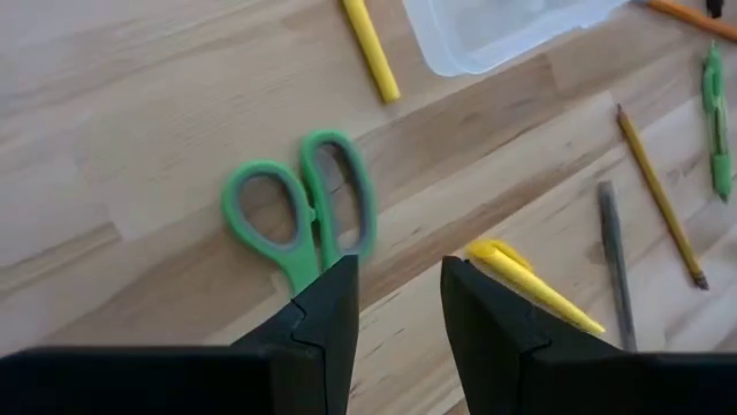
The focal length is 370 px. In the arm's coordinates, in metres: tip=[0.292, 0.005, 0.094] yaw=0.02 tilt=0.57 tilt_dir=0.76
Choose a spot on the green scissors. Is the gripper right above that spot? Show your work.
Green scissors: pixel (293, 254)
Spot straight below the gripper: (317, 253)
Error right in the picture: about -0.012 m
Error up in the picture: about 0.000 m
Picture right, in the arm's axes = (cos(yaw), sin(yaw)) = (cos(0.02), sin(0.02)) = (1.000, 0.020)
Picture up, in the arm's axes = (-sin(yaw), cos(yaw)) = (-0.020, 1.000)
Move = error right * picture right + error up * picture up = -0.012 * (1.000, 0.020) + 0.000 * (-0.020, 1.000) = (-0.012, 0.000) m
New position = tip + move = (0.292, 0.005) + (-0.012, 0.000) = (0.280, 0.005) m
Distance to move = sqrt((-0.012)^2 + 0.000^2) = 0.012 m
Lined up (within 0.02 m)? 0.012 < 0.02, so yes
